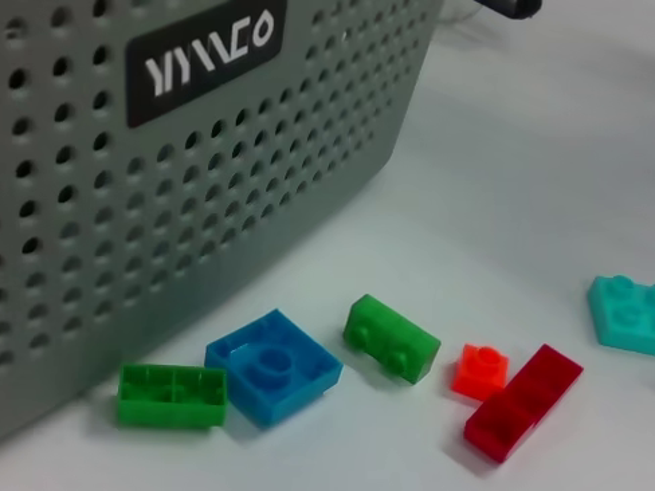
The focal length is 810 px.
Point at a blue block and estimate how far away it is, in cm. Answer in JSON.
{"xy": [279, 369], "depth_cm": 26.4}
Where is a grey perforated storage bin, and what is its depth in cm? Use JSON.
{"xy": [53, 222], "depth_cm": 19.0}
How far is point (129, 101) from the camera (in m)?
0.187
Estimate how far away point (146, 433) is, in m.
0.244
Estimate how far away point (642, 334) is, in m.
0.306
